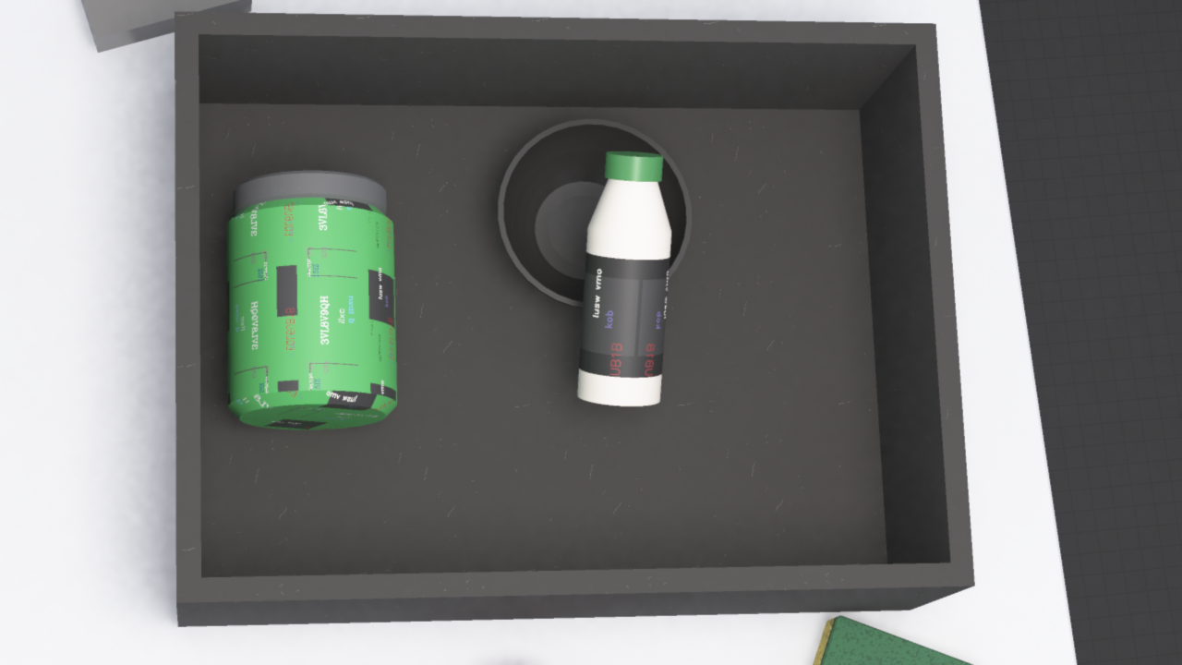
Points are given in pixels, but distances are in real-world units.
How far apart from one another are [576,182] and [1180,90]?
114.4 cm

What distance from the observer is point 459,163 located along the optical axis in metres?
1.394

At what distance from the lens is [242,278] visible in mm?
1291

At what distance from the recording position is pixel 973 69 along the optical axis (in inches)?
57.36

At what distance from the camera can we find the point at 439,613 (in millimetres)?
1302

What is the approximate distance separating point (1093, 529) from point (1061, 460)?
0.069m

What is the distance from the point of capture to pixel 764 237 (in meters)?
1.412

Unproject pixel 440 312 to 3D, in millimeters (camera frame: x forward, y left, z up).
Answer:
(1374, 83, 11)

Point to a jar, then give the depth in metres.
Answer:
(310, 302), 1.274 metres

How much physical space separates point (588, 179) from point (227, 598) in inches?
13.20

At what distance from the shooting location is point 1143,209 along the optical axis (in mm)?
2347

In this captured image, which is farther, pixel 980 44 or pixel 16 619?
pixel 980 44

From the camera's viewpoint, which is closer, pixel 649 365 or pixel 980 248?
pixel 649 365

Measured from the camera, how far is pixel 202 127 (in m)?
1.376

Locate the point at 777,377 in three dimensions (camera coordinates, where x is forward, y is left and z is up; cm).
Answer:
(139.6, -10.4, -2.5)

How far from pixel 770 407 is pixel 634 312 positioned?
5.04 inches

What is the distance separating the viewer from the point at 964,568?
126.7cm

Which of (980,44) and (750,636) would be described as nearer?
(750,636)
